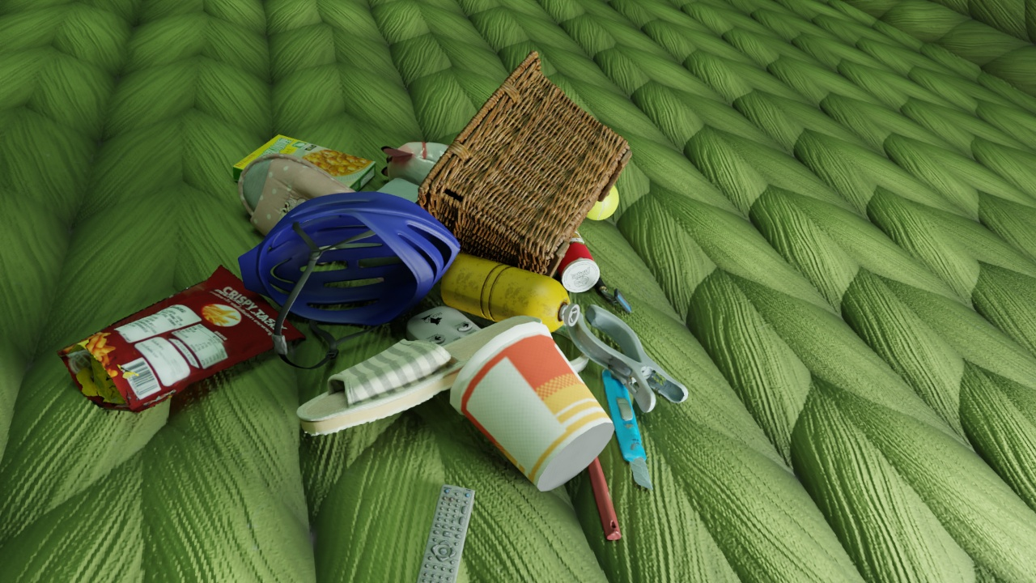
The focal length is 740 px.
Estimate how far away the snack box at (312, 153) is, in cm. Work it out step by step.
Edges: (234, 164), (374, 175)
Actual span parallel to the image plane ≈ 21.0 cm
Apparent span = √((374 - 234)² + (175 - 164)²) = 140 px
Distance = focal length × actual span / apparent span = 740 × 21.0 / 140 = 111.0 cm
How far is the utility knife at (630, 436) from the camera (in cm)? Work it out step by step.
Edges: (611, 373), (641, 486)
Actual span parallel to the image plane ≈ 12.7 cm
Apparent span = √((641 - 611)² + (486 - 373)²) = 117 px
Distance = focal length × actual span / apparent span = 740 × 12.7 / 117 = 80.3 cm
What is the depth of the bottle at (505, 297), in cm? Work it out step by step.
Edges: (442, 278), (561, 310)
Actual span parallel to the image plane ≈ 14.6 cm
Apparent span = √((561 - 442)² + (310 - 278)²) = 123 px
Distance = focal length × actual span / apparent span = 740 × 14.6 / 123 = 87.8 cm
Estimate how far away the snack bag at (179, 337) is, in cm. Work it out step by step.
Edges: (82, 394), (263, 298)
Actual span parallel to the image plane ≈ 21.2 cm
Apparent span = √((263 - 82)² + (394 - 298)²) = 205 px
Distance = focal length × actual span / apparent span = 740 × 21.2 / 205 = 76.5 cm
